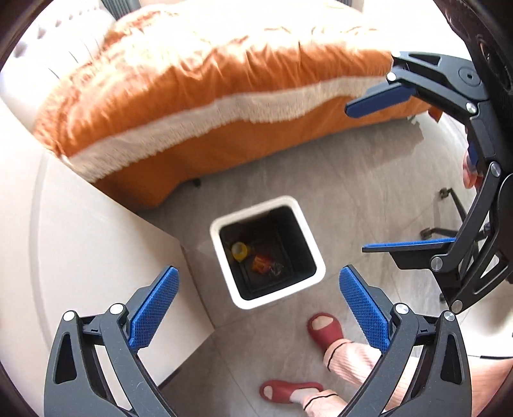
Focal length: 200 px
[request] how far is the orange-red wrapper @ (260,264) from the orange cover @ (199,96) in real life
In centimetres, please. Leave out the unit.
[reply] 53.2
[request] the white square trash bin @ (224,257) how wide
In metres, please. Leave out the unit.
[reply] 0.214
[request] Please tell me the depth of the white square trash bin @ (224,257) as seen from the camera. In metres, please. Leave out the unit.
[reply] 0.420
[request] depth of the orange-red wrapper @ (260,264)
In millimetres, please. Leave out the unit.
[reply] 655
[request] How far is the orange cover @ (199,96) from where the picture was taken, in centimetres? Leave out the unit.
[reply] 34.9
